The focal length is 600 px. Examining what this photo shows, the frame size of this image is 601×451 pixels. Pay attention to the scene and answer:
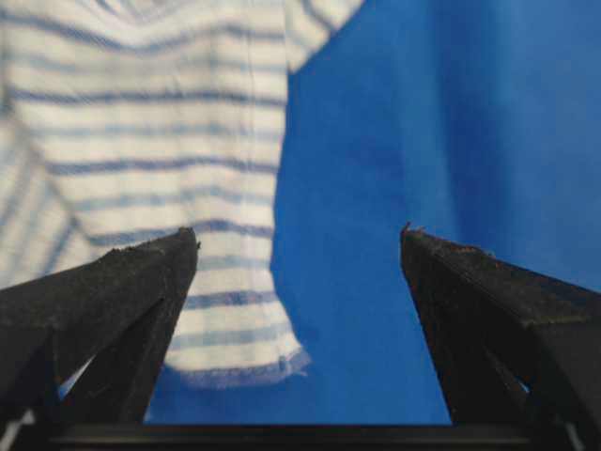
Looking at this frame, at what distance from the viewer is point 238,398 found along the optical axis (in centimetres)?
24.9

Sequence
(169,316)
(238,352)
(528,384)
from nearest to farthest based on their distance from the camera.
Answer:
1. (528,384)
2. (169,316)
3. (238,352)

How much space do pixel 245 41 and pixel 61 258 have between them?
0.363ft

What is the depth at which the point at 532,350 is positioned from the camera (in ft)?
0.290

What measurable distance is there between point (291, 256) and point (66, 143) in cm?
10.0

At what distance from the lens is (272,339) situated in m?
0.230

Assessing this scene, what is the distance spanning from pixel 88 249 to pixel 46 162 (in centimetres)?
3.8

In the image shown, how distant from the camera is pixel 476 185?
255 mm

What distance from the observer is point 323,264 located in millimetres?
252

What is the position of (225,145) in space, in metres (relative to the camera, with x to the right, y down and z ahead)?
(-0.025, -0.030, 0.235)

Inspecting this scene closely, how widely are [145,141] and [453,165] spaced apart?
129 mm

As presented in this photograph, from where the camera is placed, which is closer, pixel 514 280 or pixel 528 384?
pixel 528 384

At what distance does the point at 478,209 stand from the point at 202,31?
0.444 ft

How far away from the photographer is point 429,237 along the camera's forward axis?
0.149 metres

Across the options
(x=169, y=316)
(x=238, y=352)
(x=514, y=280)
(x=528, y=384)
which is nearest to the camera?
(x=528, y=384)

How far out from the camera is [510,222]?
0.831ft

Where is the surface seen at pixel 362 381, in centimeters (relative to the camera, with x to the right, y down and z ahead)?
(3.0, 6.6, 24.7)

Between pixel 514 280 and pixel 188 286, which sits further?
pixel 188 286

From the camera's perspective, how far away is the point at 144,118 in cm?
23.0

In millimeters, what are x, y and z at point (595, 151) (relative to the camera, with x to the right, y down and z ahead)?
(131, -30, 255)

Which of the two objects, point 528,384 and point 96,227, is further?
point 96,227

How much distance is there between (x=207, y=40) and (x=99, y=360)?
14.3 centimetres

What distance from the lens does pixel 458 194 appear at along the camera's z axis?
255 mm
